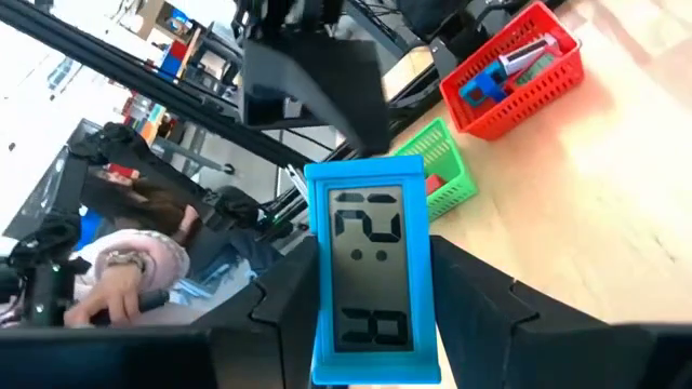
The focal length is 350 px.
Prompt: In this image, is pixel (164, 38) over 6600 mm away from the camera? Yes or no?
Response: No.

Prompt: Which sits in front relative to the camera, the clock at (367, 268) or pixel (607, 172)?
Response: The clock at (367, 268) sits closer.

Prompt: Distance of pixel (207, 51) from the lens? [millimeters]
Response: It's 5343 mm away.

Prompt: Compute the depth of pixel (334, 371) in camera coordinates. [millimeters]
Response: 95 mm from the camera.

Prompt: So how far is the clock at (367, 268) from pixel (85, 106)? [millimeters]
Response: Somewhere around 5401 mm.

